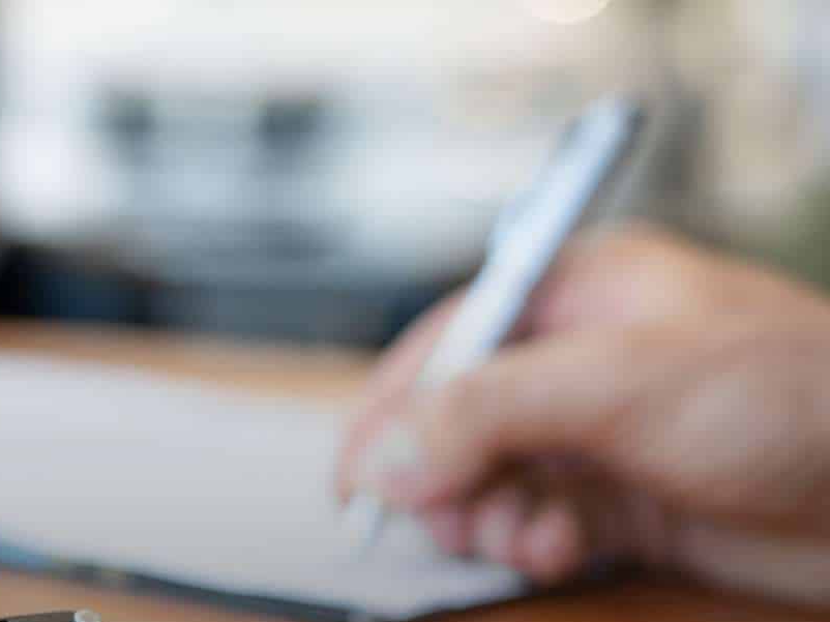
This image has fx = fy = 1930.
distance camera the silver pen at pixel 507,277 497 mm
